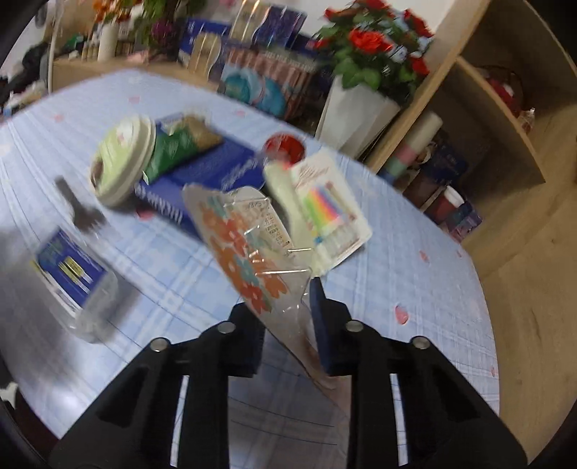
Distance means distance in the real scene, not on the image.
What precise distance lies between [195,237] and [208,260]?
2.5cm

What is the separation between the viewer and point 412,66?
1.060 ft

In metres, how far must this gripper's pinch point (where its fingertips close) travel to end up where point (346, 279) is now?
0.115

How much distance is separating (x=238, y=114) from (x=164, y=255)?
13.67 inches

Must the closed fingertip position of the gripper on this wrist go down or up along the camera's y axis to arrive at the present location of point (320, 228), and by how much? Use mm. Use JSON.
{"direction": "up", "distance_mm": 40}

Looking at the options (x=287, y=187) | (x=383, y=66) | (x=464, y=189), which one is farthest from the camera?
(x=464, y=189)

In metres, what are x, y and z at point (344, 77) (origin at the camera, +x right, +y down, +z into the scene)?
(0.097, -0.269, 0.311)

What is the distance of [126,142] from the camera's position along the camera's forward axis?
137 millimetres

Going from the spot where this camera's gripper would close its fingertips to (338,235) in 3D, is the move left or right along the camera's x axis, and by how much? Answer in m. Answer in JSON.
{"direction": "right", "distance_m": 0.048}

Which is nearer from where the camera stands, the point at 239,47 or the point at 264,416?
the point at 264,416

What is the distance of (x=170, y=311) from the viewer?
13.5cm

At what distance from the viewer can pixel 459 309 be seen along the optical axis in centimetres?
29.0

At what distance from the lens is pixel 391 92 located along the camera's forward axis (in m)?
0.359

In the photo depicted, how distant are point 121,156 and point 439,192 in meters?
0.657

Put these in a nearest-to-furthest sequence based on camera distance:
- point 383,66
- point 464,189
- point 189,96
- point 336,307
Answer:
point 336,307 → point 383,66 → point 189,96 → point 464,189

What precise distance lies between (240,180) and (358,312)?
0.170m

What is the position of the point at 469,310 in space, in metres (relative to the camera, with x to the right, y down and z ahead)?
(0.353, 0.153, 0.307)

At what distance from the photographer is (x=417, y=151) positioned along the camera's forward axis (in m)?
0.434

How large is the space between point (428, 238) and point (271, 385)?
1.361 feet

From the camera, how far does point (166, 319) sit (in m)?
0.130

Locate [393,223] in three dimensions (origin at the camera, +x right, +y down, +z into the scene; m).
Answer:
(0.183, -0.014, 0.360)

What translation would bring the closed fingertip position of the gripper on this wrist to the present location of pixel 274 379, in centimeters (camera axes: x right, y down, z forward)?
(-1.1, 7.0, 0.5)

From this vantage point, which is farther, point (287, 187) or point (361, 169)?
point (361, 169)

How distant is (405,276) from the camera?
27.6 cm

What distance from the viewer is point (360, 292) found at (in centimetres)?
22.3

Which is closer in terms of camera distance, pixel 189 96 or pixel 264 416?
pixel 264 416

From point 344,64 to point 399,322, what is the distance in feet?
1.380
